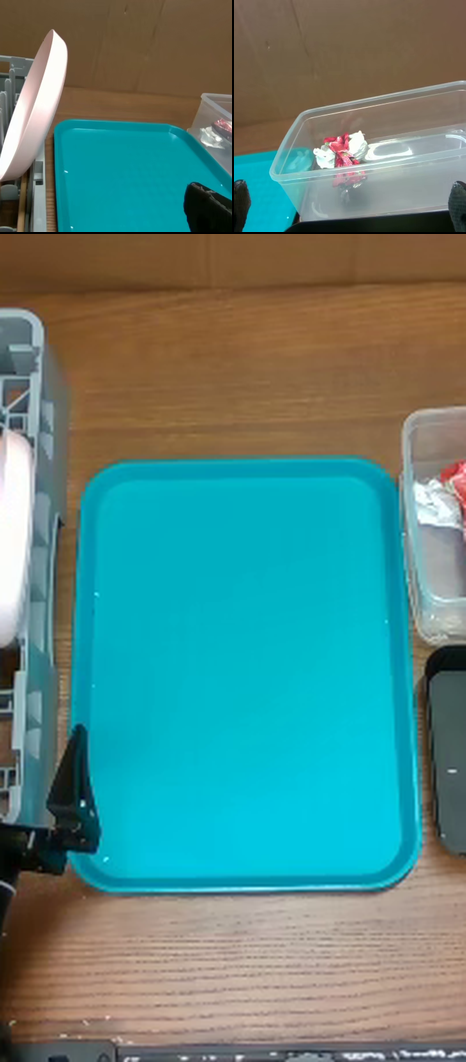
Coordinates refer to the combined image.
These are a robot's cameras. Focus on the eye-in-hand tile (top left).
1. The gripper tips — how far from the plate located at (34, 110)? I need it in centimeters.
About 9.0 centimeters from the plate located at (34, 110).
